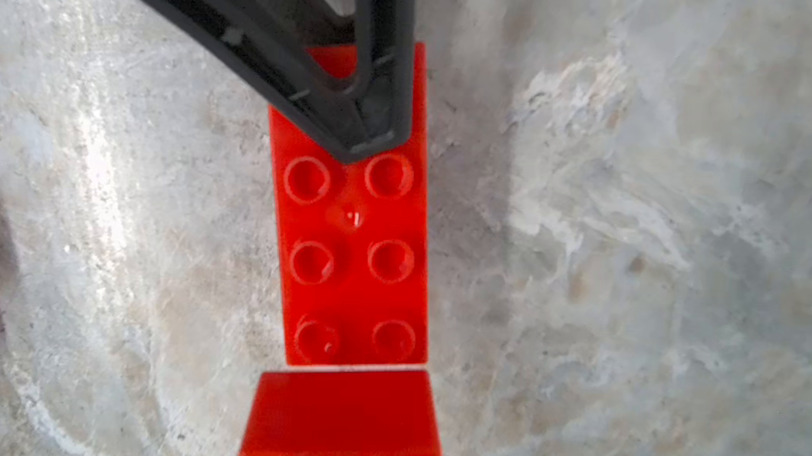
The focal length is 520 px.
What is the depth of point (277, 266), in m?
0.151
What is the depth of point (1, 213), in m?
0.152
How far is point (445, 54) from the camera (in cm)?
13.5
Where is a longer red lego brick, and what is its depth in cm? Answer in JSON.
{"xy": [350, 210], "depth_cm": 10.3}
